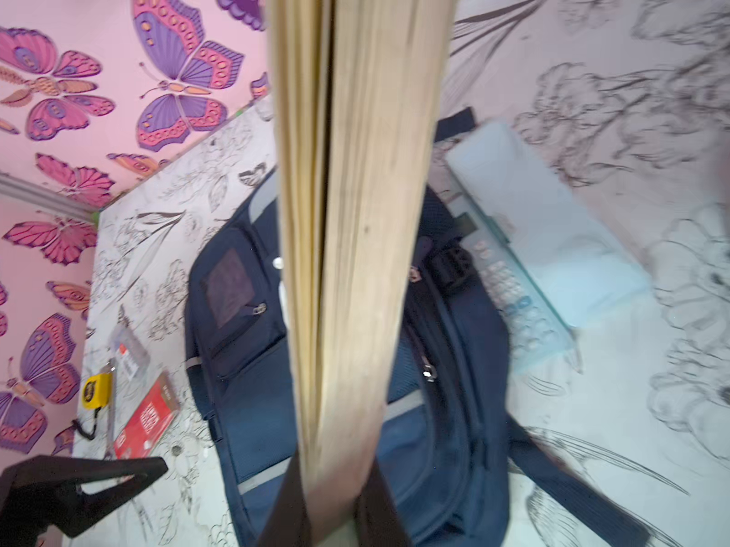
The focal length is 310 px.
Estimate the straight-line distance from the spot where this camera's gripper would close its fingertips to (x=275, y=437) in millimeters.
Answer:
249

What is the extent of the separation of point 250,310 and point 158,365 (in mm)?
277

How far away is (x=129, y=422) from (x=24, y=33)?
583 millimetres

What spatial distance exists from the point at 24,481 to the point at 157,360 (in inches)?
14.55

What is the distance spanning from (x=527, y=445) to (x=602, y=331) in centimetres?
10.8

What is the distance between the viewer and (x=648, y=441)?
10.14 inches

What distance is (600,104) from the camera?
315 millimetres

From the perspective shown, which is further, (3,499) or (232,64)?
(232,64)

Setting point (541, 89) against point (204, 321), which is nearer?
point (541, 89)

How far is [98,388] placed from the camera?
524mm

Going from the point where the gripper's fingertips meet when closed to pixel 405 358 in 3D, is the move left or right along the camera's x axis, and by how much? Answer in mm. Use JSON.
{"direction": "right", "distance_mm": 42}

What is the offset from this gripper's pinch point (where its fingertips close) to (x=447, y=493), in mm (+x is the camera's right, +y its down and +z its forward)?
(67, 92, 127)

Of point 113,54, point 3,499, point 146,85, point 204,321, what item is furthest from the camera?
point 146,85

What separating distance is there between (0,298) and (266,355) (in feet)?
2.234

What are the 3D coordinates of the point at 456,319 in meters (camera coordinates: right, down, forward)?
(0.074, 0.035, 0.267)

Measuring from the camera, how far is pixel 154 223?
591 millimetres

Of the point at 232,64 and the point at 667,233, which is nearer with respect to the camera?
the point at 667,233

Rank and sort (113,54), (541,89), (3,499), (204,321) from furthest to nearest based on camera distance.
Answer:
(113,54) → (204,321) → (541,89) → (3,499)

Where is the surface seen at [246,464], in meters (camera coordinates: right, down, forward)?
(-0.126, 0.188, 0.315)

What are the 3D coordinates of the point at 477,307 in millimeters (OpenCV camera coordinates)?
(90, 26, 268)

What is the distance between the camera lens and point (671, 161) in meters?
0.287

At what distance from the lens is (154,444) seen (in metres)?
0.459

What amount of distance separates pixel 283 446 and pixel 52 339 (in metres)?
0.693

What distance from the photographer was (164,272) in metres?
0.544

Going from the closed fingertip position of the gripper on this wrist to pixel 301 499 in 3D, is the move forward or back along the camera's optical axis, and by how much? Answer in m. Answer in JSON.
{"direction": "back", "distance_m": 0.029}

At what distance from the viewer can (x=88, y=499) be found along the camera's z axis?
202mm

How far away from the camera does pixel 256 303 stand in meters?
0.366
